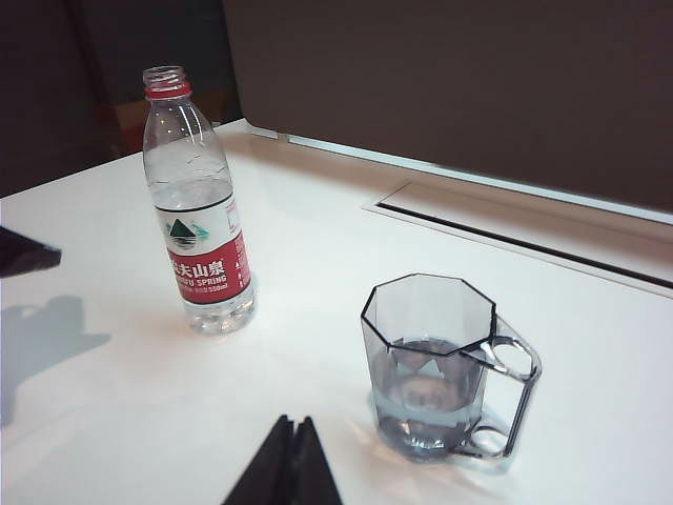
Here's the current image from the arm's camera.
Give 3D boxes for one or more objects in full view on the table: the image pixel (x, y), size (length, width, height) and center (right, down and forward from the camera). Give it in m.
1. clear glass mug: [432, 342]; [0.137, 0.105, 0.103]; [0.083, 0.066, 0.335] m

